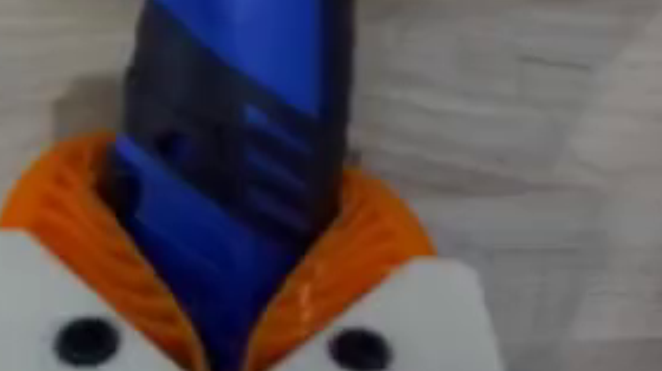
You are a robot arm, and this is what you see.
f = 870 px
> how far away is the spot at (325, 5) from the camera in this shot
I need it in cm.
Around 16.3 cm.
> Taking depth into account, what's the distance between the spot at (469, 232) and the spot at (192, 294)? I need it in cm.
Around 8.6 cm.
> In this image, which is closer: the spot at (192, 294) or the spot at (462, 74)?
The spot at (192, 294).
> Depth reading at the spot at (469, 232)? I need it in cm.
Around 22.6 cm.
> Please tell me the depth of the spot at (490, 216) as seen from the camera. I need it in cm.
Around 22.4 cm.
